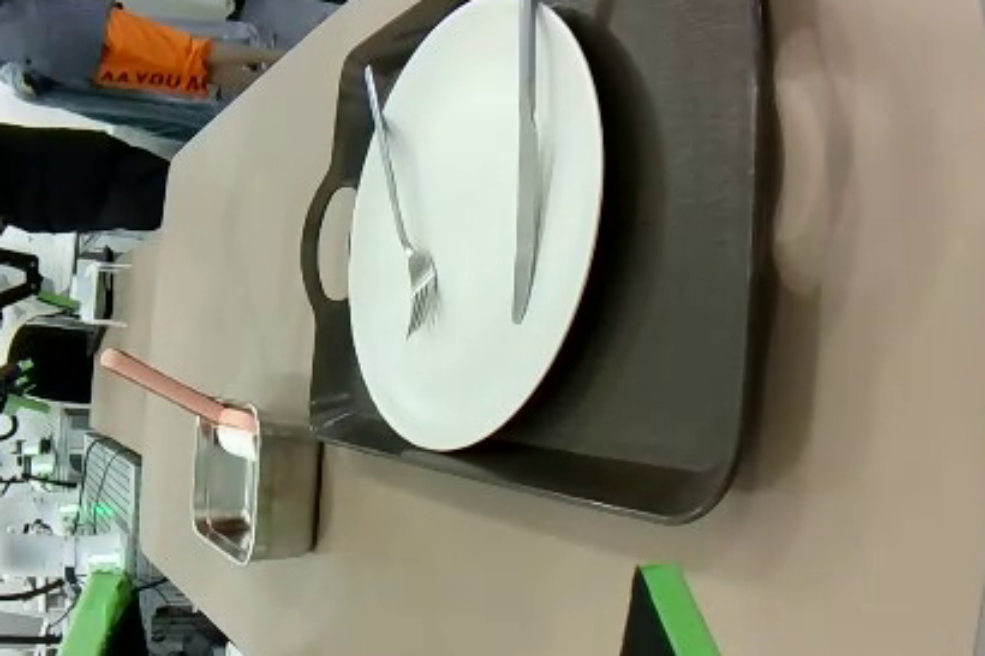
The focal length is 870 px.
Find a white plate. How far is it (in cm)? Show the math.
Position in the image: (445, 385)
Edges: (430, 448), (516, 17)
Span in the image = √((516 − 430)² + (448 − 17)²) = 439 px
Physical span ≈ 24.0 cm
Distance = focal length × physical span ÷ span in the image = 870 × 24.0 ÷ 439 = 47.6 cm
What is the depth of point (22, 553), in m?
2.01
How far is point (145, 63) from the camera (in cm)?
309.3
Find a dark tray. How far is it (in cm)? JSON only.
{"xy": [633, 426], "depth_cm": 37.6}
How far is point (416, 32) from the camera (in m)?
0.55
